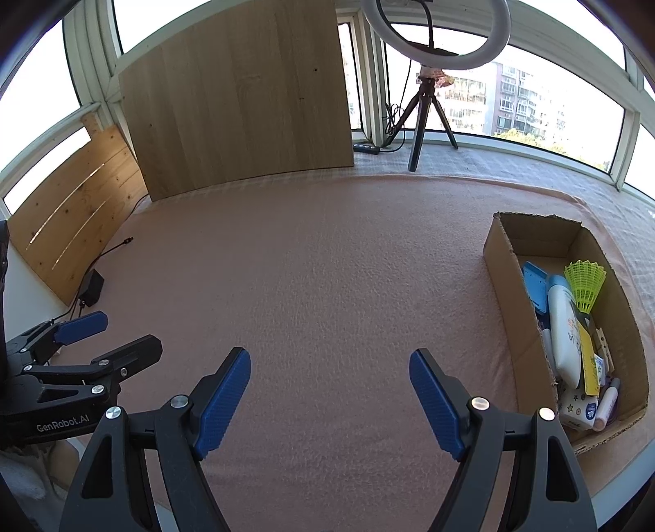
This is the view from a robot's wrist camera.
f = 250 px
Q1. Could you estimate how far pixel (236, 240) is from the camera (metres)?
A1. 0.37 metres or so.

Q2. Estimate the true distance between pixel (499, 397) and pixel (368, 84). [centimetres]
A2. approx 58 centimetres

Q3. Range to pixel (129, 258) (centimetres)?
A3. Its depth is about 40 centimetres.

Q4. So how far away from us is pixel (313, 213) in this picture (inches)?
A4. The camera is 15 inches from pixel (313, 213).

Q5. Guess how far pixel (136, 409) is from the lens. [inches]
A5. Looks like 8 inches.

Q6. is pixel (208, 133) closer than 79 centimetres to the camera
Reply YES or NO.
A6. YES.

